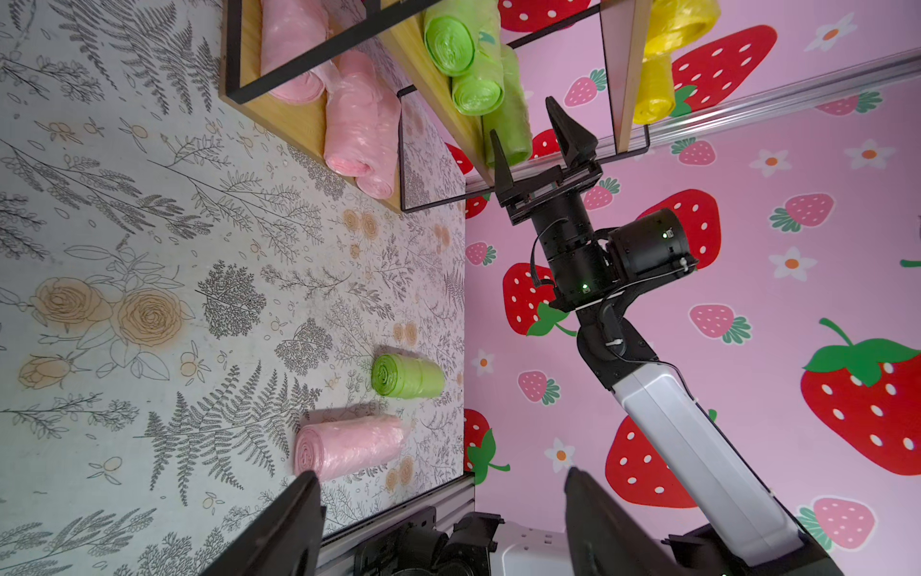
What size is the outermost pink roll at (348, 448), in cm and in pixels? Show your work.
Real size ≈ 12.9 cm
Edges: (294, 456), (404, 440)
Size in the image = √((404 - 294)² + (456 - 440)²) = 111 px
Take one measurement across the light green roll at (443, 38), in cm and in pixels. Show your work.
Real size ≈ 4.5 cm
Edges: (424, 38), (477, 38)
Size in the image = 477 - 424 = 53 px
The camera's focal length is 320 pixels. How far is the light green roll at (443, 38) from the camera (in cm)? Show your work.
Distance from the camera = focal length × real size / size in the image = 320 × 4.5 / 53 = 27.2 cm
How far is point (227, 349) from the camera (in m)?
0.27
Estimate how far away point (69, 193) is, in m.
0.20
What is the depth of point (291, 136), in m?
0.34
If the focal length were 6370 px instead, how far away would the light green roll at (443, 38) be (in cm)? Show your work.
Distance from the camera = focal length × real size / size in the image = 6370 × 4.5 / 53 = 540.8 cm
